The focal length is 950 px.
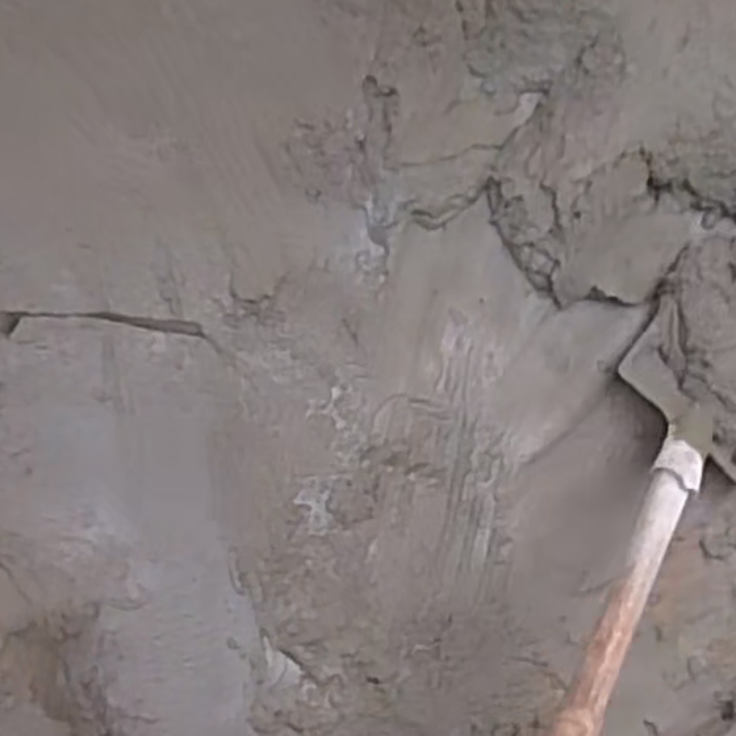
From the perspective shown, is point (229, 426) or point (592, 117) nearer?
point (229, 426)

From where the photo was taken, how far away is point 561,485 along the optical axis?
977 mm

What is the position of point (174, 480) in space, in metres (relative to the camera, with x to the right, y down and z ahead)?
(-0.185, 0.110, 0.904)

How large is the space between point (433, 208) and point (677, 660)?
540 mm

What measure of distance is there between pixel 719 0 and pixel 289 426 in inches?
24.67

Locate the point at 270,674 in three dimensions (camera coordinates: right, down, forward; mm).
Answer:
(-94, 296, 882)

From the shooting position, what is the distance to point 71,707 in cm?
87.5

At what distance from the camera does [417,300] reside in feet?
3.242

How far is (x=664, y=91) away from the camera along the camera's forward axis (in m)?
1.016

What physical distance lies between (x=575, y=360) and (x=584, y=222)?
0.138 metres

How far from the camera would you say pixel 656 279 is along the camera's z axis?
1021mm

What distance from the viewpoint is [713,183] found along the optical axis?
1038 mm

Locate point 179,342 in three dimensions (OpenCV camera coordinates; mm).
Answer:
(-182, -21, 932)

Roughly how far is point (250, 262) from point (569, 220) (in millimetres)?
322

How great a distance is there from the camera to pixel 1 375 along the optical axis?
2.966ft

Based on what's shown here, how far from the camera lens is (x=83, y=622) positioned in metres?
0.876

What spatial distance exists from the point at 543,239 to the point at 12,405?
546mm

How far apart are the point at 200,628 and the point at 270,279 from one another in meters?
0.348

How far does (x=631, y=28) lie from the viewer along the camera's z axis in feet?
3.370
